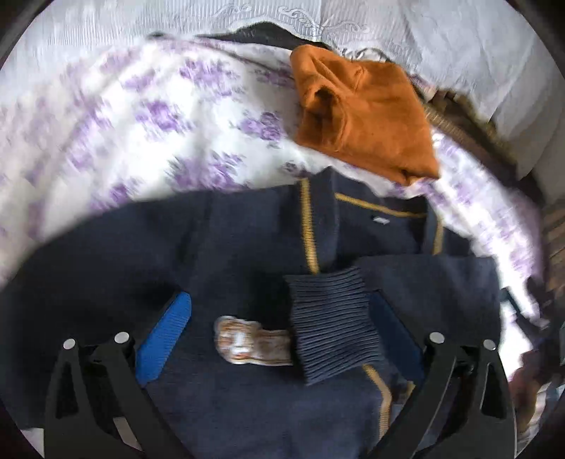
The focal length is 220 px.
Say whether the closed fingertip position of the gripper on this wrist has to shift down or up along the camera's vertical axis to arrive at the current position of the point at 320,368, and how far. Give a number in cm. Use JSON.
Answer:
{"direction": "down", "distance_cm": 3.8}

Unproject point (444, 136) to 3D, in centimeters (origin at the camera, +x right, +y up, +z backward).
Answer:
(28.5, 16.7, -26.8)

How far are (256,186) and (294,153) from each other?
0.175ft

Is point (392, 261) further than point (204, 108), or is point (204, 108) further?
point (204, 108)

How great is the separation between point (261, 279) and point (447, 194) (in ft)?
0.902

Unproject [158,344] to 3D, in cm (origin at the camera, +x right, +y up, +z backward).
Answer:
(-5.0, -4.6, -7.0)

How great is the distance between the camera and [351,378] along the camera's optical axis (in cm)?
10.4

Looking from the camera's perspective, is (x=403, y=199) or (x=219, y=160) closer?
(x=219, y=160)

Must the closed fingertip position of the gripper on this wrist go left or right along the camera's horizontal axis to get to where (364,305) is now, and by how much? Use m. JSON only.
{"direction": "right", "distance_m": 0.051}

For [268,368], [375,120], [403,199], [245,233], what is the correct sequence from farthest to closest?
[403,199] → [375,120] → [245,233] → [268,368]

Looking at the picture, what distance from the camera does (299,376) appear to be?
0.327 feet

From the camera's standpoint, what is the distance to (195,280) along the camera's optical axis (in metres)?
0.109

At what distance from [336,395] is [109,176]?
21.1cm

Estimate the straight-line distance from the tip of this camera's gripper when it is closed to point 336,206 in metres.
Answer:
0.069

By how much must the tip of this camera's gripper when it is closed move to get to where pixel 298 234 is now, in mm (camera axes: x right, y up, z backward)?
(12, 33, -11)

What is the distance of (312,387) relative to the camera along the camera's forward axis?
0.320ft

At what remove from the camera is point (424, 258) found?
139mm

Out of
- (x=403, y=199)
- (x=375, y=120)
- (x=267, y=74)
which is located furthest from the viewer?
(x=267, y=74)

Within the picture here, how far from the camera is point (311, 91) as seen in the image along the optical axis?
17.1cm

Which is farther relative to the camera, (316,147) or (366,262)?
(316,147)

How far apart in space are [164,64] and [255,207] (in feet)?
0.789

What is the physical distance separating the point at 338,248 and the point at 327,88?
0.508 ft

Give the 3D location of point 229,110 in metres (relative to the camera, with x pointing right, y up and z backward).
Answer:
(-0.051, 0.122, -0.189)

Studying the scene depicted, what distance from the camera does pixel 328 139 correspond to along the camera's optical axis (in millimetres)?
175

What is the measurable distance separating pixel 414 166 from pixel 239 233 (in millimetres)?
176

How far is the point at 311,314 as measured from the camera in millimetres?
114

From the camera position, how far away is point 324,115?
0.185 meters
